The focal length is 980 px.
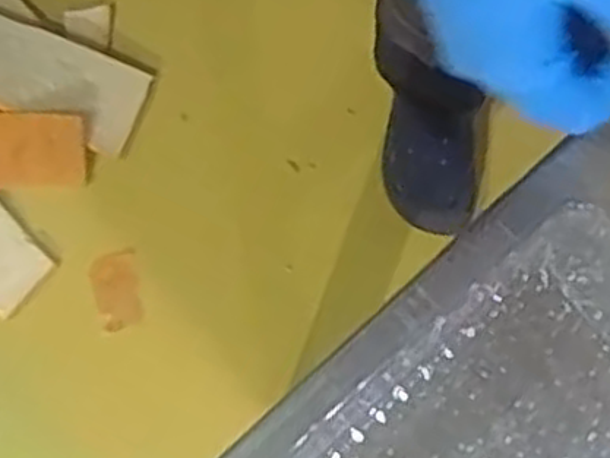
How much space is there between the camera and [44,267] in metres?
1.24

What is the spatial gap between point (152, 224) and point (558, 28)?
969 millimetres

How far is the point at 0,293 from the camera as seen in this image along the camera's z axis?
1206mm

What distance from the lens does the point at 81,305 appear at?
4.091 feet

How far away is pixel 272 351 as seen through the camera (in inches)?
48.38

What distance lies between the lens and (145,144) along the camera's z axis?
1.28 meters

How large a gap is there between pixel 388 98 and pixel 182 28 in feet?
0.96

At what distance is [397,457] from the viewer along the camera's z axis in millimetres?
413

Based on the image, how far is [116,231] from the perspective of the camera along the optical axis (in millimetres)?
1264

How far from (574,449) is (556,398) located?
21mm

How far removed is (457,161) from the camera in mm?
1244

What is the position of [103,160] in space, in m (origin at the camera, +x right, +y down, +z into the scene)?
(-0.266, -0.092, 1.276)

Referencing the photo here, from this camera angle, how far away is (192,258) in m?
1.26

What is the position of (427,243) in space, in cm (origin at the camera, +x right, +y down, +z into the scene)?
(15.2, 1.5, 123.0)

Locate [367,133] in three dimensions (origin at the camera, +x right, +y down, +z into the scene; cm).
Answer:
(8.1, -12.6, 126.7)
